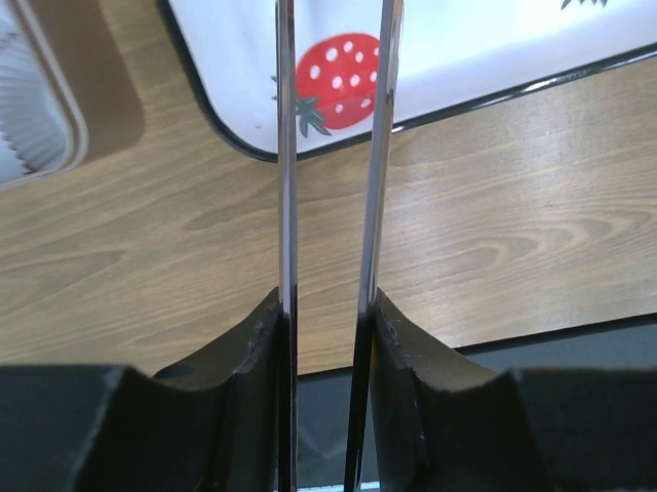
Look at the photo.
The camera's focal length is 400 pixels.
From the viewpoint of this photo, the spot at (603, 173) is 22.0 cm away.
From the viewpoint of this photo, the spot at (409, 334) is 9.7 cm away.
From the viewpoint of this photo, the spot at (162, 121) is 23.2 cm away.
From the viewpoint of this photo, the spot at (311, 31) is 20.1 cm away.
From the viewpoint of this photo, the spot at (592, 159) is 21.7 cm away.
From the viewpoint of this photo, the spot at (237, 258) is 26.7 cm away.
